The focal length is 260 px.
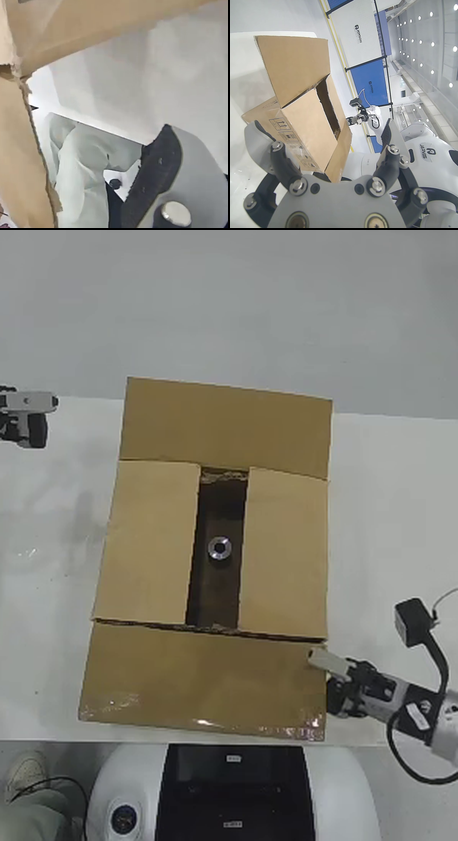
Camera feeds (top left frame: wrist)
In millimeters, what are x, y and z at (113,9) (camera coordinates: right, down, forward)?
(-1, -42, 107)

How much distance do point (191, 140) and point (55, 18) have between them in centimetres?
6.5

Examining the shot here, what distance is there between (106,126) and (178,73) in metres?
0.141

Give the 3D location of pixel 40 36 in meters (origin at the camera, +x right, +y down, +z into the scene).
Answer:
(-0.026, -0.028, 0.090)

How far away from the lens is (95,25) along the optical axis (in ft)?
0.339

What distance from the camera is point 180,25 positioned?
22.8 centimetres

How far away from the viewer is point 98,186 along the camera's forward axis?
625mm

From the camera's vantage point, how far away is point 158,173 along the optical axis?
0.308 feet

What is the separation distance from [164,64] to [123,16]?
0.484 ft

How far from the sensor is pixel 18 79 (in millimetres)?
94

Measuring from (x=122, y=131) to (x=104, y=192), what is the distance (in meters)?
0.345

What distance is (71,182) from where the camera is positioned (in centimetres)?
63.4

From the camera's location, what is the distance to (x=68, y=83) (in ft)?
1.300

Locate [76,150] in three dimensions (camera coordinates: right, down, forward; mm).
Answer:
(-93, 88, 621)

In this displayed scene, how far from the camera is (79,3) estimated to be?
97 mm

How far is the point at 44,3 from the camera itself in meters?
0.088
